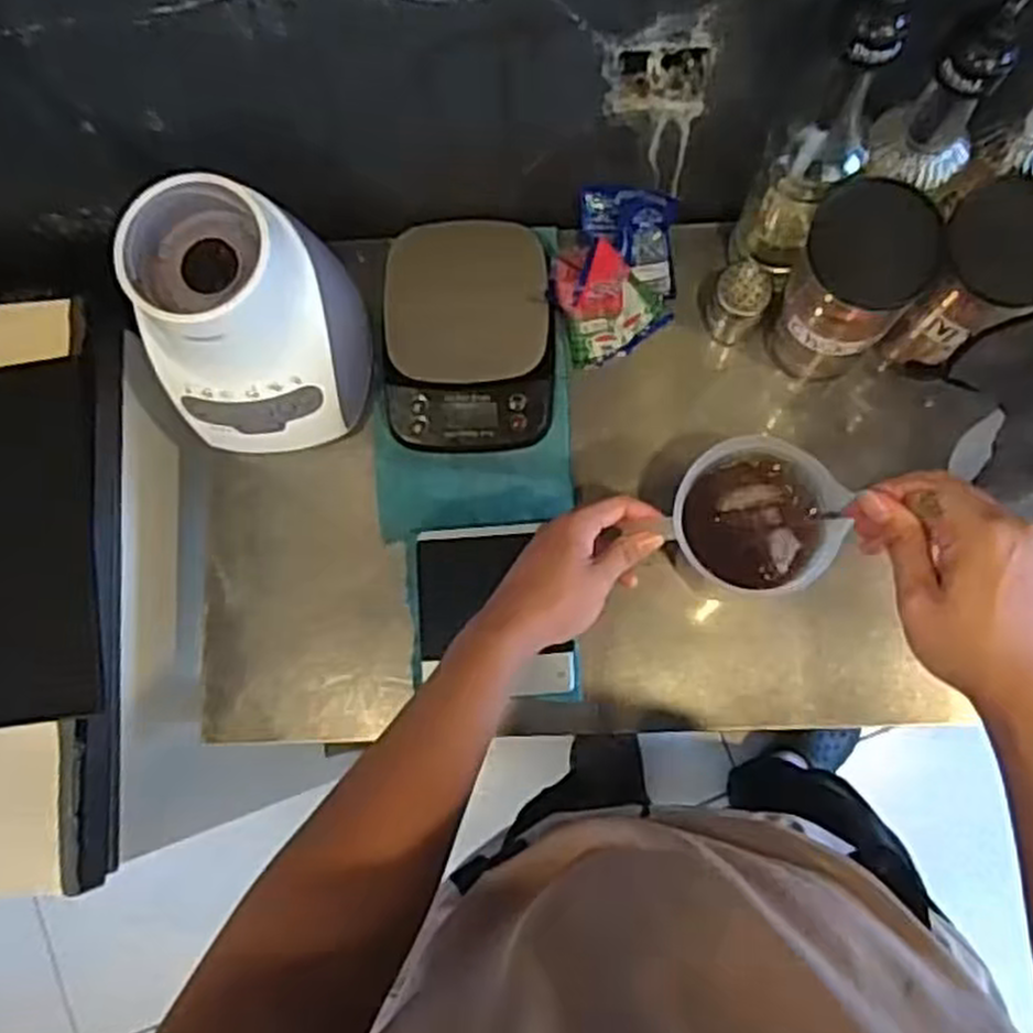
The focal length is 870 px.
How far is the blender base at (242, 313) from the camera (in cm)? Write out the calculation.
Edge pixels: (232, 179), (232, 453)
Actual size ≈ 22.1 cm
Size in the image = 453 - 179 = 274 px
Distance = focal length * actual size / size in the image = 870 * 22.1 / 274 = 70.2 cm
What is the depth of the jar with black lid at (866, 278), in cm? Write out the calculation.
Edge pixels: (899, 181), (814, 382)
Actual size ≈ 17.4 cm
Size in the image = sqrt((899 - 814)^2 + (382 - 181)^2) = 218 px
Distance = focal length * actual size / size in the image = 870 * 17.4 / 218 = 69.4 cm
